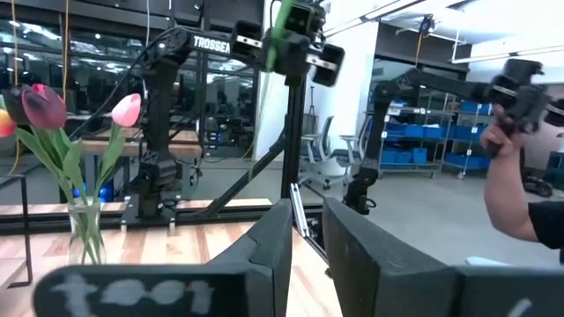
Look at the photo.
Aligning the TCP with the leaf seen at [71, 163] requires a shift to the left.
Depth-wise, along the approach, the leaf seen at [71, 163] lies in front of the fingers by 26.1 cm.
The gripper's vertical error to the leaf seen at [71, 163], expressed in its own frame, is 7.8 cm down.
